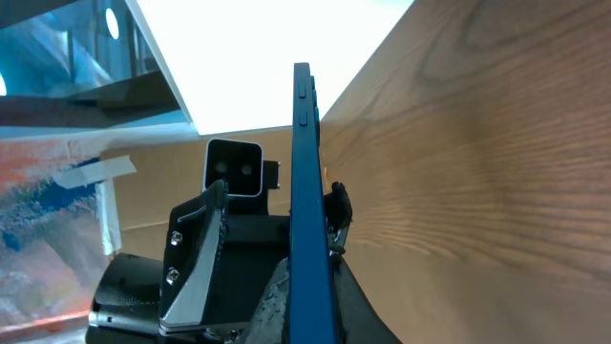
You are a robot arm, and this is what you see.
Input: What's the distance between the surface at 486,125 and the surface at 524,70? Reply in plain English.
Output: approx 2.6in
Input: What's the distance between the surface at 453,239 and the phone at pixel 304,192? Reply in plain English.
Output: approx 15.3in
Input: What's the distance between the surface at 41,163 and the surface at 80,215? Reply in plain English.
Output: approx 6.5in
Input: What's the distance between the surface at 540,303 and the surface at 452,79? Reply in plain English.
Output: approx 10.0in
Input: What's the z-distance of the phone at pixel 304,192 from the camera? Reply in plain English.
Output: 3.3in from the camera.
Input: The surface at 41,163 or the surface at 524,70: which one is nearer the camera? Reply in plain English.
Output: I'd say the surface at 524,70.
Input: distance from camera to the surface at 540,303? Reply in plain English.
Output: 11.6in from the camera.
